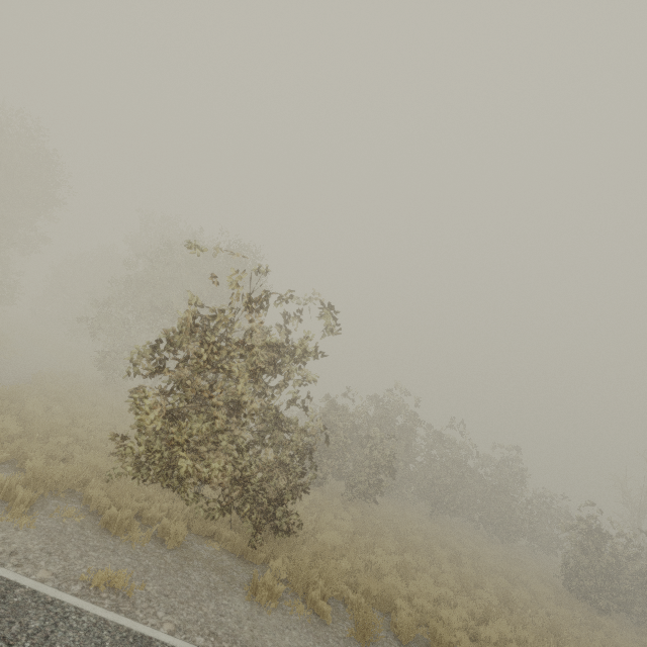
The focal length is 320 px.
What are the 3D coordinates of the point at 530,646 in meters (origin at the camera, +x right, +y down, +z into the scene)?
(5.62, 8.78, 8.79)

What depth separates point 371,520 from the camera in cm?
1484

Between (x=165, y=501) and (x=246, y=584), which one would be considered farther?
(x=165, y=501)

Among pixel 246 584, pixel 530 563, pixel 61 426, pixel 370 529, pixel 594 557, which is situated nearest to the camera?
pixel 246 584

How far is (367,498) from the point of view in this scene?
16.5 meters

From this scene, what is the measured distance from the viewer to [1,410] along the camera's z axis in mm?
9609

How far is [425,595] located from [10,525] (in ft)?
31.0

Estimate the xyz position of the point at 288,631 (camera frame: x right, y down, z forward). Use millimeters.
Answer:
(-625, 5516, 5797)

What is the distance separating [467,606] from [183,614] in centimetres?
929

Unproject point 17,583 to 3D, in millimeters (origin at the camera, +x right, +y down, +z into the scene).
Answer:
(-4029, 3429, 4262)

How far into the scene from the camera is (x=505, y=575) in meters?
15.2

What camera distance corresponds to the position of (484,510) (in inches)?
938

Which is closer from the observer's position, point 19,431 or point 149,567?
point 149,567

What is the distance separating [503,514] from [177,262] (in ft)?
93.9

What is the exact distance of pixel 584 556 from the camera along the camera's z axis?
1641 cm

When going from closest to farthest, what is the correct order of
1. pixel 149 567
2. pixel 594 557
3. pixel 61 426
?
1. pixel 149 567
2. pixel 61 426
3. pixel 594 557

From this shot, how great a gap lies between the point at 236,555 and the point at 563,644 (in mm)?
11237

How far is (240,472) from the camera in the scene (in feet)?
23.1

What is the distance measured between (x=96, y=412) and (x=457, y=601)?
562 inches

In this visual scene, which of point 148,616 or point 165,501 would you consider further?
point 165,501

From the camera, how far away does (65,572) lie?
499cm

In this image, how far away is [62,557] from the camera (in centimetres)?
527

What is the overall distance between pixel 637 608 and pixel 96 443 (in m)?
25.8
